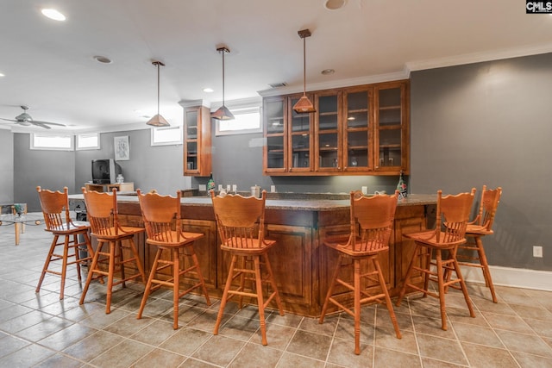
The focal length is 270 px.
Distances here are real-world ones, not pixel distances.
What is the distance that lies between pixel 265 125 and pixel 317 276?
2.75 meters

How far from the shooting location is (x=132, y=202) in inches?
111

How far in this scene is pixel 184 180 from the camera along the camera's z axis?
6.34m

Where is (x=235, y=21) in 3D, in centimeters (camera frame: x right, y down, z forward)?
(-37, -149, 247)

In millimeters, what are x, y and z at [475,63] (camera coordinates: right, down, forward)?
(2320, -1403, 3117)

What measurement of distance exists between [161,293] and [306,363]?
1.74 meters

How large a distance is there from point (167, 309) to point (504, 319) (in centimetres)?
291

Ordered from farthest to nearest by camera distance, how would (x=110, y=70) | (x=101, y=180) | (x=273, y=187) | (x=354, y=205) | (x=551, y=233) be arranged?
(x=101, y=180)
(x=273, y=187)
(x=110, y=70)
(x=551, y=233)
(x=354, y=205)

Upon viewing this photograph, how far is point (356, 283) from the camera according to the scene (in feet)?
6.31

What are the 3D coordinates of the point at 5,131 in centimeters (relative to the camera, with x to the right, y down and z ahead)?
(-729, -142, 723)

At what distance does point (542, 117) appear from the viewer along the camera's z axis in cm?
291

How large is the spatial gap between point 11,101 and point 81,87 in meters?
1.94

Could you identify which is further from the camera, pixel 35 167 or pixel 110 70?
pixel 35 167

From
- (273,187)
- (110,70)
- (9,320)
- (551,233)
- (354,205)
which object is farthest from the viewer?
(273,187)

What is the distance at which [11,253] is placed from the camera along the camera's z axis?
169 inches

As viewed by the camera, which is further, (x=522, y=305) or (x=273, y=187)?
(x=273, y=187)

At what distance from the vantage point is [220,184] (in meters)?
5.00

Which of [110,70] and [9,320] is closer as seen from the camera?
[9,320]

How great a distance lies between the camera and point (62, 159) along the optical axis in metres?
7.94

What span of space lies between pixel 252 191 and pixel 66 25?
10.1ft

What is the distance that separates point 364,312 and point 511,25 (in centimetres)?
300

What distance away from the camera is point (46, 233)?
5.80 meters

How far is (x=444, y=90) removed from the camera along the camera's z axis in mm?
3242
